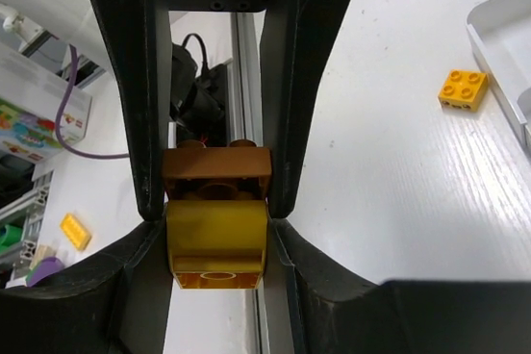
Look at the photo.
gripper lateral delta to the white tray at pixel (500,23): 10 inches to the right.
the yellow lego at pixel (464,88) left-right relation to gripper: Right.
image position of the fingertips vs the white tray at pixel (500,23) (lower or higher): Lower.
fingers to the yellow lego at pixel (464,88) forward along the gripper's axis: 8 inches.
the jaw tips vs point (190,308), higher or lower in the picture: Higher.
